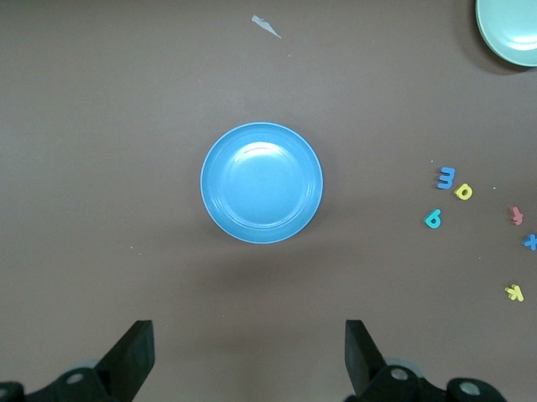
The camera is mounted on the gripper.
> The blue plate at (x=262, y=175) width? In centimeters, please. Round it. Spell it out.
twenty centimetres
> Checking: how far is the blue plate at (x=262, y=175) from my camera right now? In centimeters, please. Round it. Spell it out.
fifty-four centimetres
